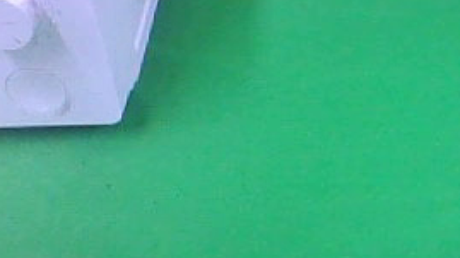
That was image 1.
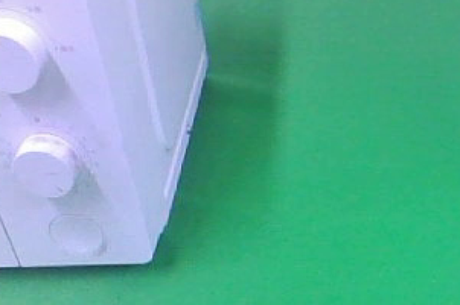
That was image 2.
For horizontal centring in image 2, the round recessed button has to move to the right.
